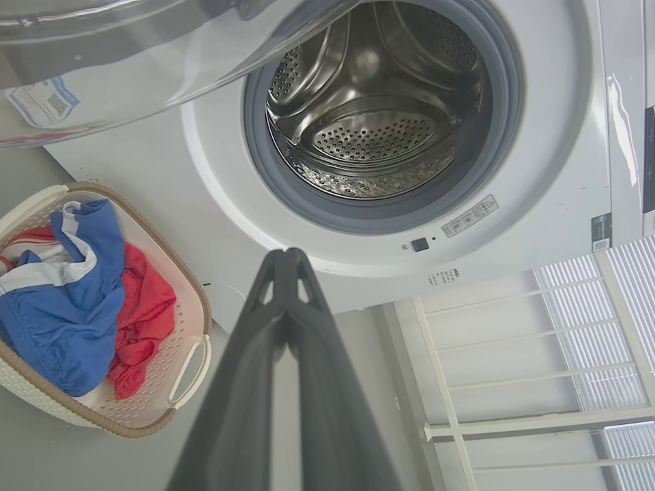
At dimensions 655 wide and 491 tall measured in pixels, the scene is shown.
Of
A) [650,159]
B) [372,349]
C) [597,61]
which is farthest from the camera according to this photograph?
[372,349]

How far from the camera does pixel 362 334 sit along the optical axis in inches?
63.05

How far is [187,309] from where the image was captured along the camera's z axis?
533 millimetres

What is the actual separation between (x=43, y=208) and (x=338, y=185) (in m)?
0.390

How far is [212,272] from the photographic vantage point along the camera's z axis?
61.3cm

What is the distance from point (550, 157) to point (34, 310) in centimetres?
64.1

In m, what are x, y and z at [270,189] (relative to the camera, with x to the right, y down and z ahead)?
(-0.088, -0.086, 0.506)

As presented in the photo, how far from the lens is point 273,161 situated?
48.3 centimetres

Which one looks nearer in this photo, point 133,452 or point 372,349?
point 133,452

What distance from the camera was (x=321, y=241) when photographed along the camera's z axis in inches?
22.06

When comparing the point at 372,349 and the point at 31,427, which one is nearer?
the point at 31,427

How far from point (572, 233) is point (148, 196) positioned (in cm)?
63.3

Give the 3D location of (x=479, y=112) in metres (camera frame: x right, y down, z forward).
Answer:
(0.186, -0.164, 0.419)

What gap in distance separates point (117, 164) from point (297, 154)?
275 millimetres

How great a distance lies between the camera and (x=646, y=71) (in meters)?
0.355

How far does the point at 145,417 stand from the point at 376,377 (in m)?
1.330

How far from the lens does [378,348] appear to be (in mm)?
1737

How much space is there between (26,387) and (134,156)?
1.048 feet

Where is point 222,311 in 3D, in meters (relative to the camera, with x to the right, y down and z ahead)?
(-0.223, 0.141, 0.694)

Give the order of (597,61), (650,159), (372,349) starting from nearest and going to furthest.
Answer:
1. (597,61)
2. (650,159)
3. (372,349)

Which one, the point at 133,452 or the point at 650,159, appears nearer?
the point at 650,159

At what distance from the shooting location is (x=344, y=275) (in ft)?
1.907

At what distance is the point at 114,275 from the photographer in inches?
18.00
